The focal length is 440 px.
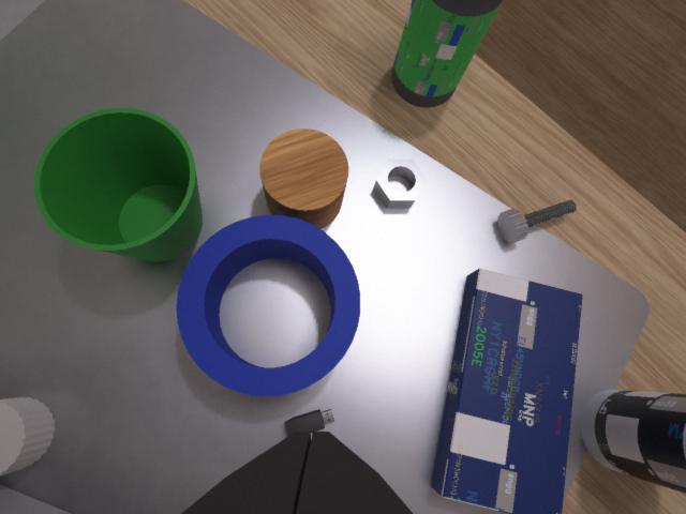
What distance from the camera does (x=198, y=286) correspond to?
258 mm

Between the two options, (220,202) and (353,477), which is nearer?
(353,477)

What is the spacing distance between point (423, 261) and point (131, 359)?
0.689 feet

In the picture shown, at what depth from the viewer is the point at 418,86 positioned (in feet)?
1.094

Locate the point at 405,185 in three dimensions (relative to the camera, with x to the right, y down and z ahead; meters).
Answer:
(0.048, -0.054, 0.337)

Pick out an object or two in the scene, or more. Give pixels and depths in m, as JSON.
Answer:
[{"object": "box", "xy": [509, 396], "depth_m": 0.278}, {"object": "bolt", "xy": [519, 223], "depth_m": 0.311}, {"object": "cap", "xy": [24, 433], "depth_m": 0.247}, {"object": "cup", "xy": [121, 185], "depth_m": 0.300}, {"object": "plug", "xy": [309, 422], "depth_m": 0.282}, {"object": "cylinder", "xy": [304, 176], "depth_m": 0.282}]

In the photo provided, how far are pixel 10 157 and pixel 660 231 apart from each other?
490mm

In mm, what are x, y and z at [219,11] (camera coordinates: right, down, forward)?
(-101, -202, 363)

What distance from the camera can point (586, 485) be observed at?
0.295 metres

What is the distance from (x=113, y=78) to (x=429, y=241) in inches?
10.65

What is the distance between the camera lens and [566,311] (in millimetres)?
295

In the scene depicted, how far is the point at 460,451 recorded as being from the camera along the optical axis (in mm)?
268

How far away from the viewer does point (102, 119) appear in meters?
0.252

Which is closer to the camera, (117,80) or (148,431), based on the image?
(148,431)

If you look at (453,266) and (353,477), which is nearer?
(353,477)

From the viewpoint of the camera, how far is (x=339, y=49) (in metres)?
0.364

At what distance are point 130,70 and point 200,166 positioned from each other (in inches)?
3.88

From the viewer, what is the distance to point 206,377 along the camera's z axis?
0.291 m
